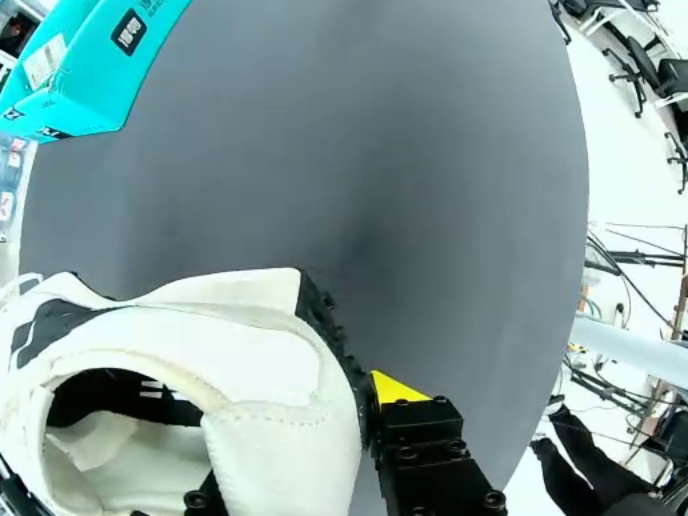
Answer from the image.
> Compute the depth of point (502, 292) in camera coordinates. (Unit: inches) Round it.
12 inches
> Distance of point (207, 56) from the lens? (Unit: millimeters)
275 millimeters
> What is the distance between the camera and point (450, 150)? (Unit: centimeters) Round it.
30 centimeters
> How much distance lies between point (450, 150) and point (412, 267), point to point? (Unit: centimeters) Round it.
15 centimeters
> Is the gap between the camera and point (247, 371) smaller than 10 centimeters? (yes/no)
Yes
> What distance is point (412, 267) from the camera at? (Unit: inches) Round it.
12 inches
